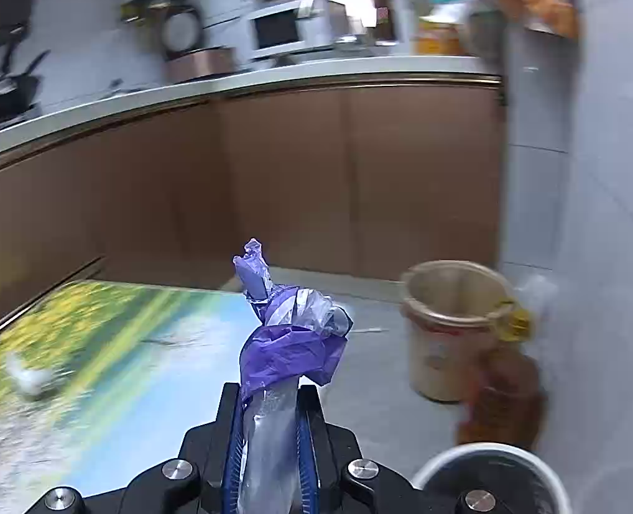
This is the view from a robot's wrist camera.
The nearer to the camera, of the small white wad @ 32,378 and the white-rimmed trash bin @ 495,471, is the small white wad.
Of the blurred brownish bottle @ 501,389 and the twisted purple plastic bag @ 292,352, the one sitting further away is the blurred brownish bottle.
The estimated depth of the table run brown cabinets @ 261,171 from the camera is 127.3cm.
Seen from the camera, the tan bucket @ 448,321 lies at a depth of 74.8cm.
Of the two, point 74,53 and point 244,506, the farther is point 74,53.
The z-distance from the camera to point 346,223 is 123.7cm.
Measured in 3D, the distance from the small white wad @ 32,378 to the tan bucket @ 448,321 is 73.0cm.
